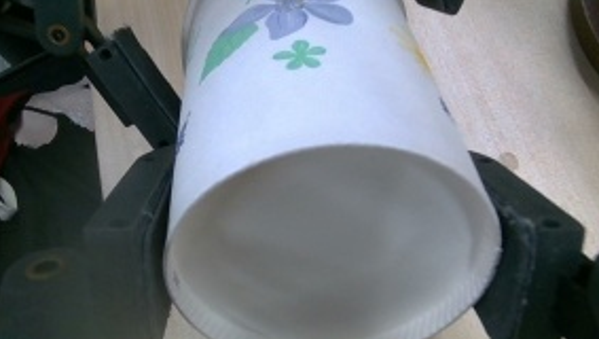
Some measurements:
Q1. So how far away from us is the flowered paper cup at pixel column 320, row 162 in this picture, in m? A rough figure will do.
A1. 0.05 m from the camera.

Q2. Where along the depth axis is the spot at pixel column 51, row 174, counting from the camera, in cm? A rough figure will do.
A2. Around 29 cm.

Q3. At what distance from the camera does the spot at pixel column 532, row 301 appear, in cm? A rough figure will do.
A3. The camera is 7 cm from the spot at pixel column 532, row 301.

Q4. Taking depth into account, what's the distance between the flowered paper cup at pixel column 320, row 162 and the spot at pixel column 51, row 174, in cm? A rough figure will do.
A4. I get 28 cm.

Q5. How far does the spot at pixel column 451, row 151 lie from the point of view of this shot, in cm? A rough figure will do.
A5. It's roughly 6 cm from the lens.

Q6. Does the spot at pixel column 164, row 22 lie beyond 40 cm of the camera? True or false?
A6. false

